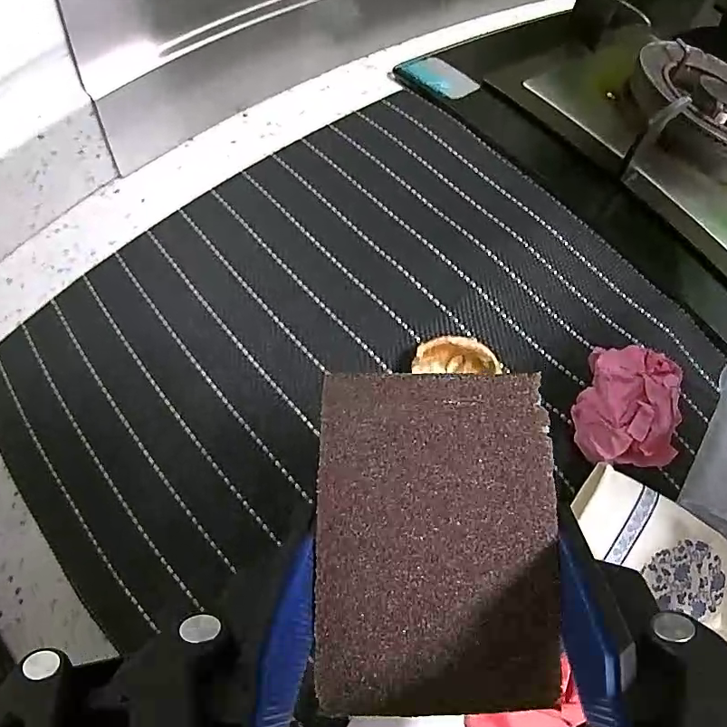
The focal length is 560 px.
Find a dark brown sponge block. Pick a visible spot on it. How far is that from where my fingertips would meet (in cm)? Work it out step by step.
Where the fingertips would meet: at (434, 531), depth ≈ 13.1 cm
Dark brown sponge block: at (437, 570), depth ≈ 10.0 cm
Ahead = object depth - fingertip depth = 10.0 - 13.1 = -3.1 cm
Right of the fingertips ≈ 0.1 cm
Down from the fingertips ≈ 0.0 cm
Straight-line distance = sqrt(ahead^2 + right^2 + down^2) = sqrt((-3.1)^2 + 0.1^2 + 0.0^2) = 3.1 cm
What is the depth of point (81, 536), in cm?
18.5
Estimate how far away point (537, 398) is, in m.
0.11
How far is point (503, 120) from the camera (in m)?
0.31
